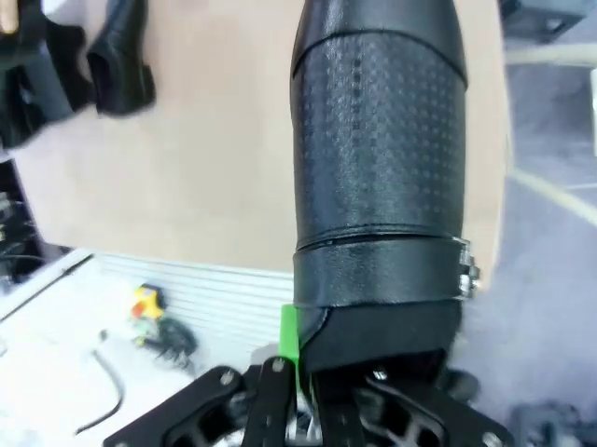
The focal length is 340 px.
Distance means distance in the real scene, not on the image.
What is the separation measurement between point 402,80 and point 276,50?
13.75 inches

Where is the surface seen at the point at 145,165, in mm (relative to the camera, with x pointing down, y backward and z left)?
(-116, -559, 276)

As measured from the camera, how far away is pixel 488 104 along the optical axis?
326 millimetres

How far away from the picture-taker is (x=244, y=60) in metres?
0.409

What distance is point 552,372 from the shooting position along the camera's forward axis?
1370 mm

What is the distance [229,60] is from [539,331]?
5.653 ft

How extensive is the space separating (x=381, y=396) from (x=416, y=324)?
0.025 meters

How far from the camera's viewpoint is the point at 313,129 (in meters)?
0.108

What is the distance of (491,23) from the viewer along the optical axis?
0.920ft

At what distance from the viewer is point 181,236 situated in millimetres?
603

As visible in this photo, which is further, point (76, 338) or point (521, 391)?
point (521, 391)

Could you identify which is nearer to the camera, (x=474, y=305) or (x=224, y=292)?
(x=224, y=292)

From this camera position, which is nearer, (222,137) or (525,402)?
(222,137)

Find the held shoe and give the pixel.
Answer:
[378, 150]

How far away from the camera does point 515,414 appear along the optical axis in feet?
5.020

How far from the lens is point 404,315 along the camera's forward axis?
0.097 m

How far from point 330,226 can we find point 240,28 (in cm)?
39.7

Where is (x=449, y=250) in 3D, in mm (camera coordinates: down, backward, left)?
(7, -100, -47)
